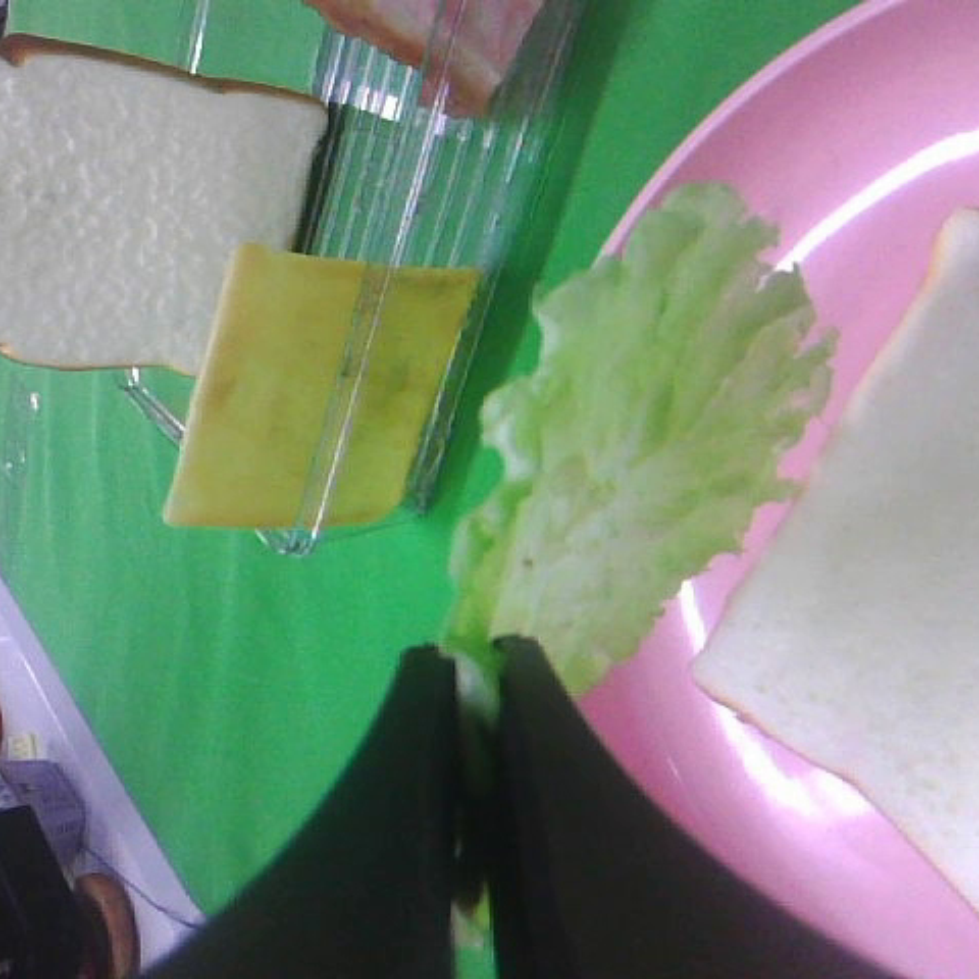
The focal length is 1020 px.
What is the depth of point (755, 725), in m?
0.202
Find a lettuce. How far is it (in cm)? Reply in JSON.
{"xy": [676, 386], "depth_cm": 12.3}
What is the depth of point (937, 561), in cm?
17.2
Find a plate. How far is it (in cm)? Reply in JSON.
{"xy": [914, 111], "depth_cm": 19.2}
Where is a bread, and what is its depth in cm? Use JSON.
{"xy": [68, 192], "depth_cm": 30.8}
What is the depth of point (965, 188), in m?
0.190
